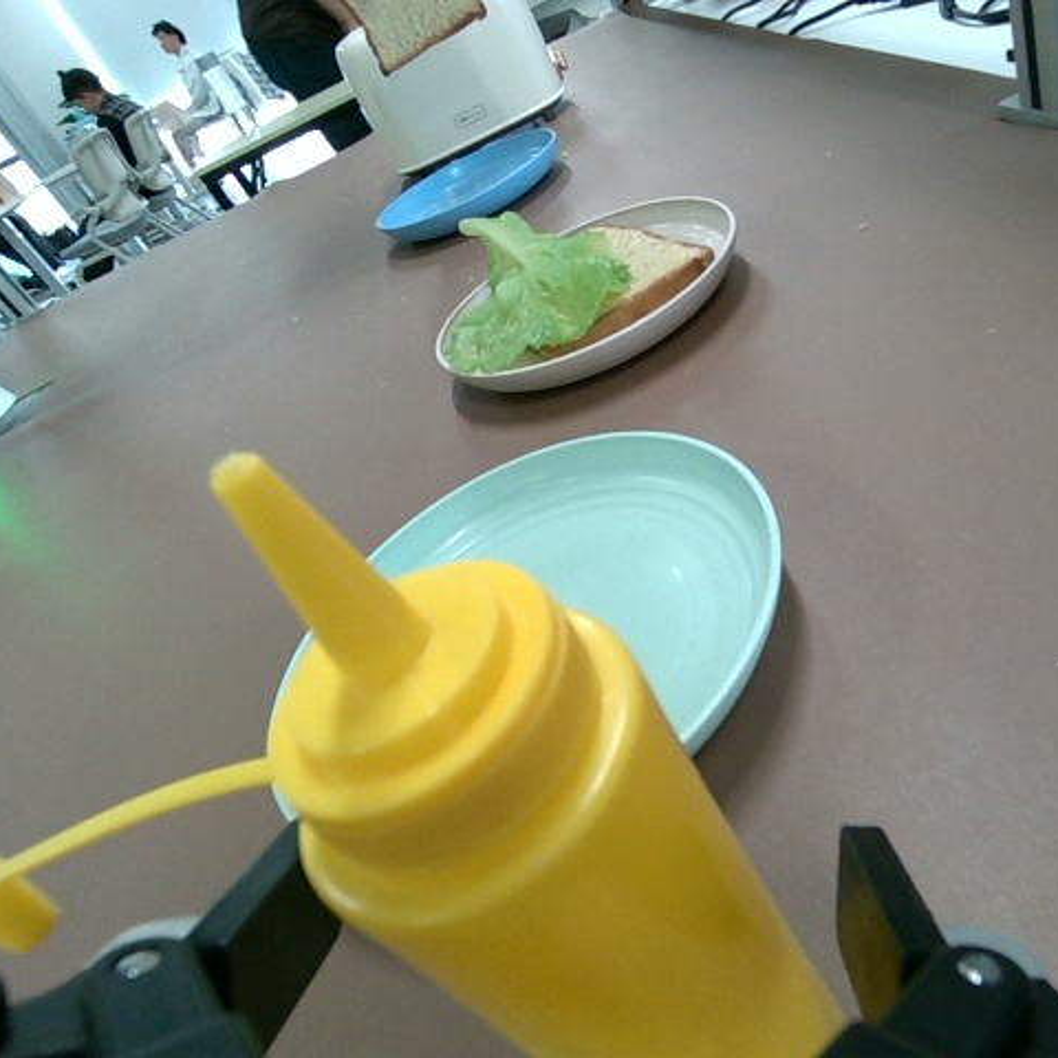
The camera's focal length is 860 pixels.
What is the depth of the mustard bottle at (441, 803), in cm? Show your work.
Actual size ~ 4.3 cm
Edge pixels: (311, 880), (645, 683)
Apparent size = sqrt((645 - 311)**2 + (880 - 683)**2) = 388 px
Distance from the camera = focal length * actual size / apparent size = 860 * 4.3 / 388 = 9.5 cm
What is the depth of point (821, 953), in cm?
20.3
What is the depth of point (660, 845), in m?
0.101
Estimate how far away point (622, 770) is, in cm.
9.5
